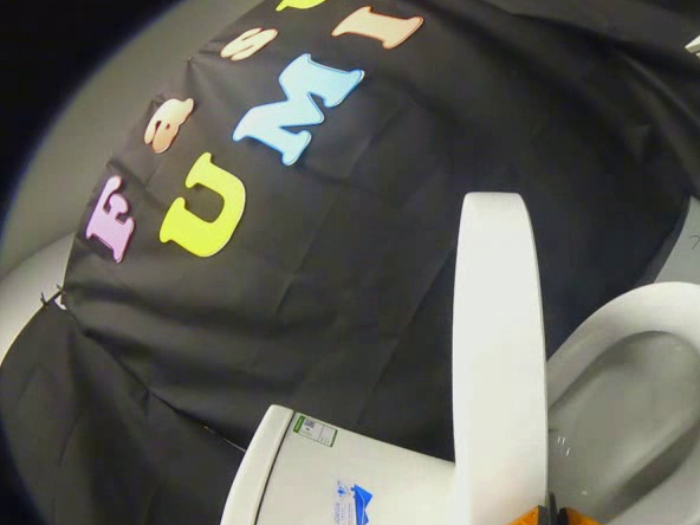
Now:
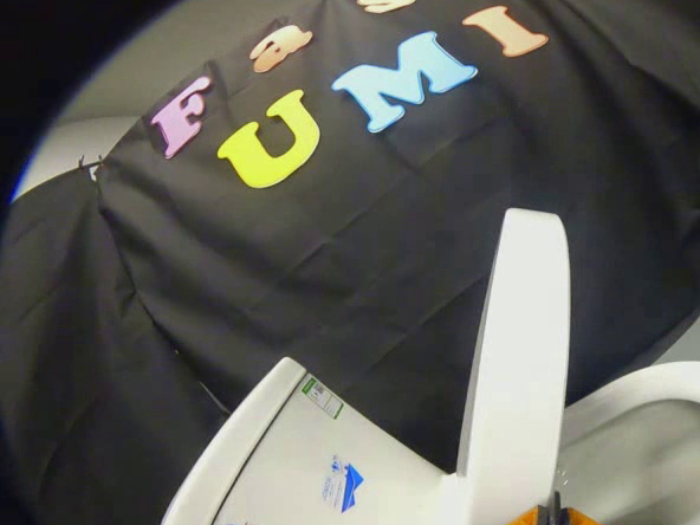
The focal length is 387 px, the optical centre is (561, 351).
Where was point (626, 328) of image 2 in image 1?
[613, 258]
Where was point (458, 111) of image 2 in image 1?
[361, 116]
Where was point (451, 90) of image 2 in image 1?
[346, 99]
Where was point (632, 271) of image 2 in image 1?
[597, 208]
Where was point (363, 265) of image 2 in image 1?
[334, 286]
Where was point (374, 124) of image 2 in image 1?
[288, 157]
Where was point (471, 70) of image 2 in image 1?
[358, 73]
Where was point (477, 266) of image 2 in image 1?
[440, 251]
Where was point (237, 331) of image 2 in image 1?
[248, 390]
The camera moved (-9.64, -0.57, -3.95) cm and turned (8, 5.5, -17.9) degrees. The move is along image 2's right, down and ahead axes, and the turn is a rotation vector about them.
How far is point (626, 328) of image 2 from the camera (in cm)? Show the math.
Same point in image 1: (613, 258)
Lens distortion: too large to triangulate
Depth ≈ 119.5 cm
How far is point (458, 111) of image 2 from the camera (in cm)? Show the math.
Same point in image 1: (361, 116)
Lens distortion: too large to triangulate
Depth ≈ 86.8 cm
